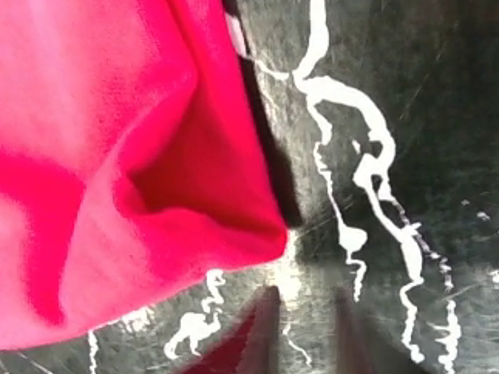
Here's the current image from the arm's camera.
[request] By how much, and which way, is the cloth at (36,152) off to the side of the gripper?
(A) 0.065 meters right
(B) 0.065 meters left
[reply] B
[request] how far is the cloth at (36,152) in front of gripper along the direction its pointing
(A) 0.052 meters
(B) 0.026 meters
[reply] B
